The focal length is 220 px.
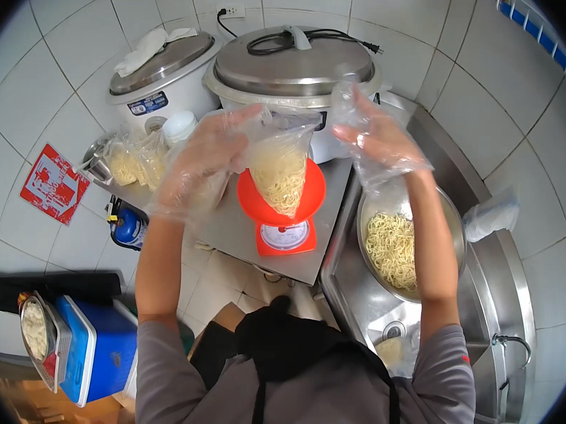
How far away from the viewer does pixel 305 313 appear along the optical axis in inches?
47.60

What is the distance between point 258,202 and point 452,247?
1.085 feet

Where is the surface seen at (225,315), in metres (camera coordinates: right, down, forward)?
(-0.357, 0.647, 1.223)

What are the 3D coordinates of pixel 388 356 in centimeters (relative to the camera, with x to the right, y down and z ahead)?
(40.7, 54.9, 62.0)

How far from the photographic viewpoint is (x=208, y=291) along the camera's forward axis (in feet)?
4.190

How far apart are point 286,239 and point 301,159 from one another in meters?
0.220

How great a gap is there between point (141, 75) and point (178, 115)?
0.651ft

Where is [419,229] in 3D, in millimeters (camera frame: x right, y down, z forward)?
(184, 22, 251)

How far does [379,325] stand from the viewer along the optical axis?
0.771 metres

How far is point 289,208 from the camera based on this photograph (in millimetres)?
393

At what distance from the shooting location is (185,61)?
0.473m

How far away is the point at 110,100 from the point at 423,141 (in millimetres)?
1084

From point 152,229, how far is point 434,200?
0.334 meters

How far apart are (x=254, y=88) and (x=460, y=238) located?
0.647 meters

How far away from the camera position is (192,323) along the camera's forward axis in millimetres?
1192

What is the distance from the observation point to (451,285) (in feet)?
0.742

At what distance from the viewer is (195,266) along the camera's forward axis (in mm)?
1356

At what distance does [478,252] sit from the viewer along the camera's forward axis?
0.522 m
